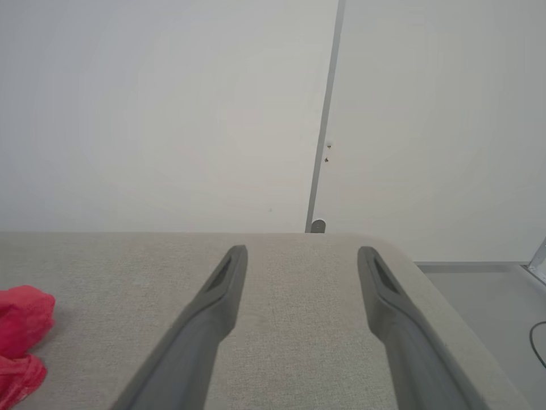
**Question:** What's the as-the-crow-flies distance from the surface at <475, 130> to the surface at <208, 46>?
**Answer:** 71.0 cm

**Question:** Depth of the surface at <462, 290> from the viewer?
**Answer:** 94.3 cm

**Question:** Say which is nearer to the lens: the surface at <475, 130> or the surface at <401, 52>.
**Answer:** The surface at <401, 52>

**Question:** Which object has the greater depth, the surface at <208, 46> or the surface at <223, 165>?
**Answer:** The surface at <223, 165>

